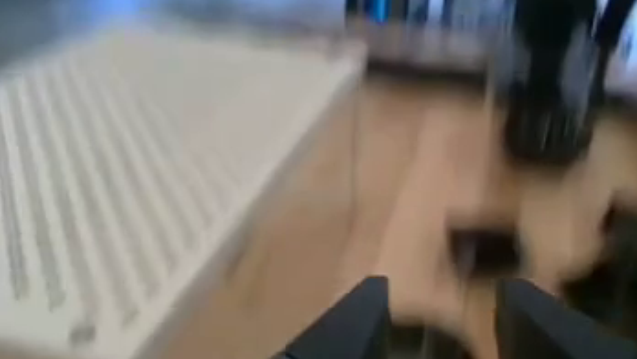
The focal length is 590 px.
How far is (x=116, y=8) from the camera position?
3625mm

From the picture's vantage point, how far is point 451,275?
1.468 feet

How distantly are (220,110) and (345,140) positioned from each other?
10.52 inches

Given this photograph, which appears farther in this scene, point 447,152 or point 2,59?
point 2,59

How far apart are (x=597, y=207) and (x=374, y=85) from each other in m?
0.328

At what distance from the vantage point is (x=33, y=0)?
3713 mm

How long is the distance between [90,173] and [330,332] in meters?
0.265

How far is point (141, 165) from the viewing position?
32.3cm

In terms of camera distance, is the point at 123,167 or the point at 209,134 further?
the point at 209,134

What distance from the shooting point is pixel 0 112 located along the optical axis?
0.375 metres

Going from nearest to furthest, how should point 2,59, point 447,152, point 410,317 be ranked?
1. point 410,317
2. point 447,152
3. point 2,59

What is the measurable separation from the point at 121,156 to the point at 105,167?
0.040 ft

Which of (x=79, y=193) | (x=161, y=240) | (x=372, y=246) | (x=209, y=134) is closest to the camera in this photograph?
(x=161, y=240)

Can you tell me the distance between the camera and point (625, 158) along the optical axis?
59.5 cm

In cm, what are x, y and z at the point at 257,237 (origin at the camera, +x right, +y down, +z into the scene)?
(-4.9, 4.8, 49.4)

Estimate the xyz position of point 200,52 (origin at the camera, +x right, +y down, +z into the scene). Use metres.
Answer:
(-0.086, -0.095, 0.461)

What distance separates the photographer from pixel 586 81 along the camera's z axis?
552 mm

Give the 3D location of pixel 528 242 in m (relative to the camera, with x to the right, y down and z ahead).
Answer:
(0.175, 0.053, 0.477)

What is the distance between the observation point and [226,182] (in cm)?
30.9

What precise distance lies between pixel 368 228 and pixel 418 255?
0.174 ft

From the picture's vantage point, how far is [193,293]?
24.8 centimetres

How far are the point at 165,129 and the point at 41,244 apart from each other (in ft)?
0.366

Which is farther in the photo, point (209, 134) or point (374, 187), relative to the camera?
point (374, 187)
